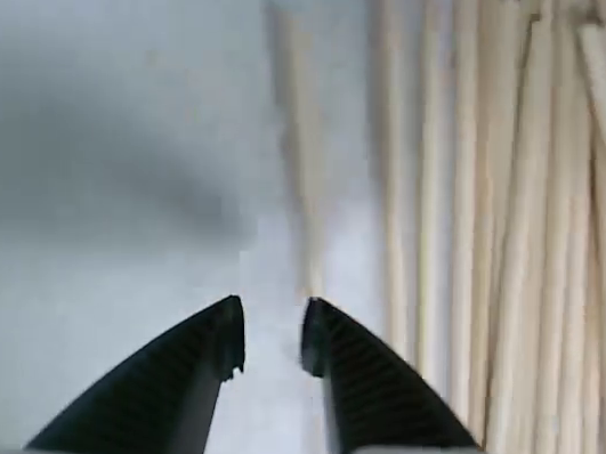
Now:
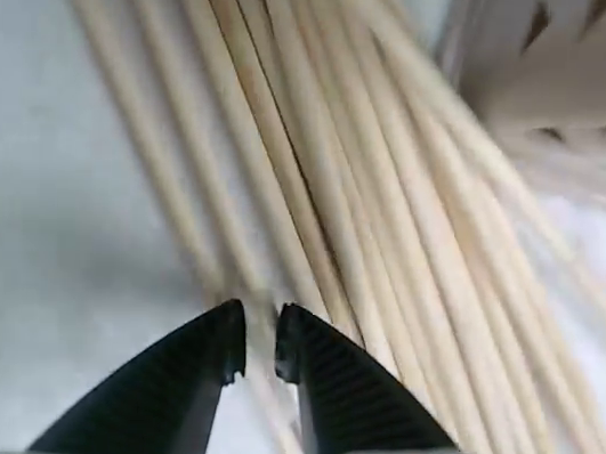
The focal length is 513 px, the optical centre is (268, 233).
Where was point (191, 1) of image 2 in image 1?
[460, 61]
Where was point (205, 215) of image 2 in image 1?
[405, 229]
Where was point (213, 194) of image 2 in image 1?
[419, 216]
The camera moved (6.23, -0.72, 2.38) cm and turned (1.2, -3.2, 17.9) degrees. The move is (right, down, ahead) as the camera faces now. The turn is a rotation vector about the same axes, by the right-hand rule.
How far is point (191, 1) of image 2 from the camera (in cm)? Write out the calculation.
In image 1: (460, 61)
Lens distortion: small
Corrected for the turn = (460, 61) rotated by (-1.2, 3.2, -17.9) degrees = (429, 14)
Disparity in x = 429 - 191 = 238 px
Pixels from centre = 429 - 268 = 161 px
Depth = (focal length · move right - pixels from centre · move ahead) / disparity = (513 · 6.23 - 161 · 2.38) / 238 = (3195.99 - 383.18) / 238 = 2812.81 / 238 = 11.8 cm
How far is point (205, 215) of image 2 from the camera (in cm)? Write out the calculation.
In image 1: (405, 229)
Lens distortion: small
Corrected for the turn = (405, 229) rotated by (-1.2, 3.2, -17.9) degrees = (429, 193)
Disparity in x = 429 - 205 = 224 px
Pixels from centre = 429 - 268 = 161 px
Depth = (focal length · move right - pixels from centre · move ahead) / disparity = (513 · 6.23 - 161 · 2.38) / 224 = (3195.99 - 383.18) / 224 = 2812.81 / 224 = 12.6 cm
